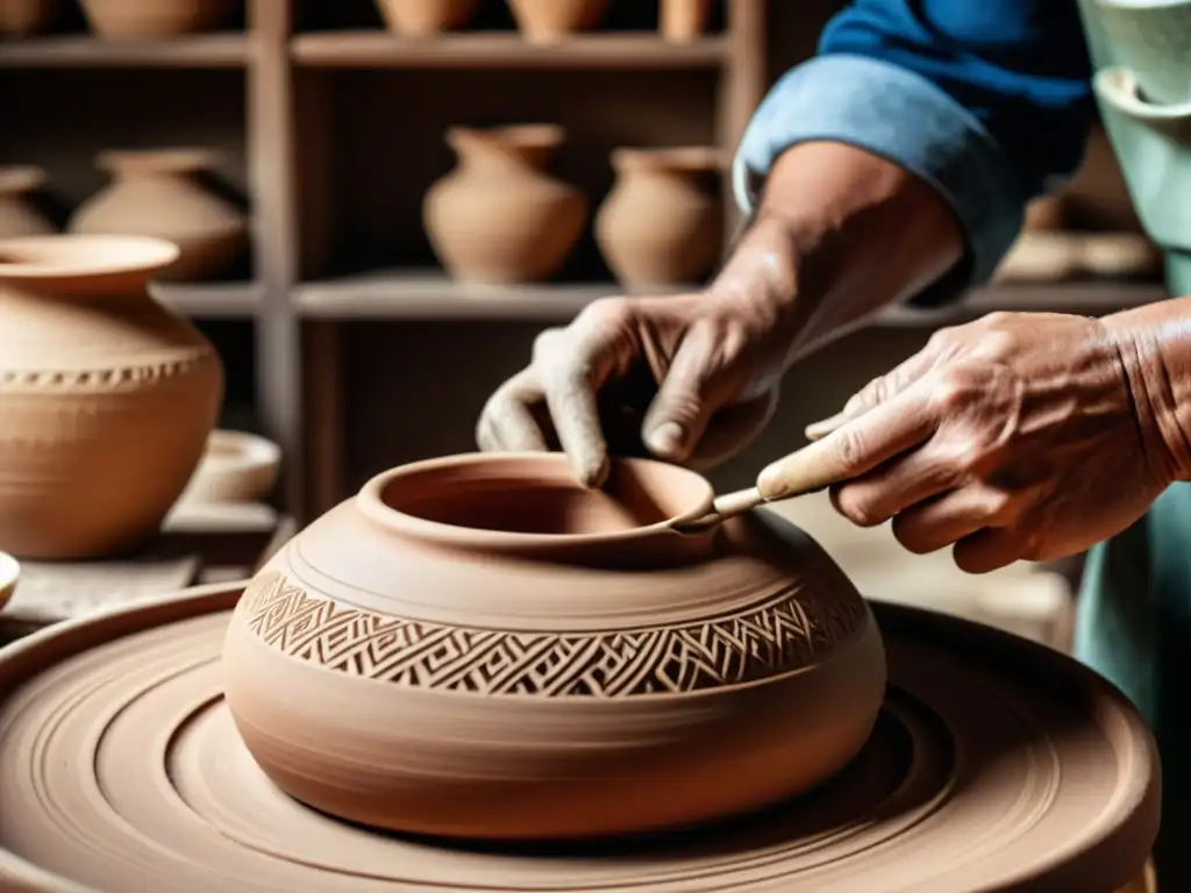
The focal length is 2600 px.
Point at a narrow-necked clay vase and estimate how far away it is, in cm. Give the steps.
Location: (548, 654)
Opposite edges: (225, 649), (882, 658)
Apparent size = sqrt((882 - 225)^2 + (658 - 649)^2) = 657 px
Actual size: about 28.9 cm
Depth = focal length * actual size / apparent size = 2600 * 28.9 / 657 = 114.4 cm
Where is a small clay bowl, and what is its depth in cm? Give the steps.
Location: (234, 469)
Opposite edges: (182, 497), (280, 448)
Apparent size = sqrt((280 - 182)^2 + (497 - 448)^2) = 110 px
Actual size: about 8.0 cm
Depth = focal length * actual size / apparent size = 2600 * 8.0 / 110 = 189.1 cm
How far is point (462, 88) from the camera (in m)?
2.325
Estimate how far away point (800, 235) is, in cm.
140.2
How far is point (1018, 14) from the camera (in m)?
1.431
